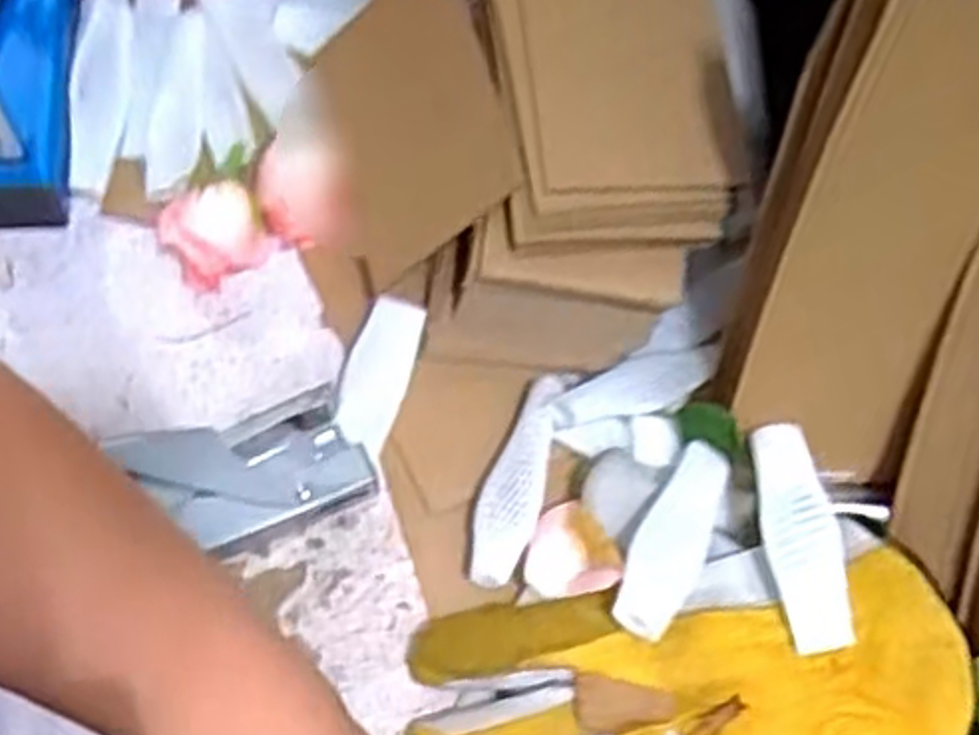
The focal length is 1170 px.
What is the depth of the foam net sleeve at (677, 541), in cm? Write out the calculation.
Edges: (712, 447), (632, 635)
Actual size ≈ 8.0 cm
Size in pixels = sqrt((712 - 632)^2 + (635 - 447)^2) = 204 px
Depth = focal length * actual size / size in pixels = 1170 * 8.0 / 204 = 45.9 cm
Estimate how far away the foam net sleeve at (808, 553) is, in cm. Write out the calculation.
Edges: (773, 424), (830, 652)
Actual size ≈ 9.1 cm
Size in pixels = sqrt((830 - 773)^2 + (652 - 424)^2) = 235 px
Depth = focal length * actual size / size in pixels = 1170 * 9.1 / 235 = 45.3 cm
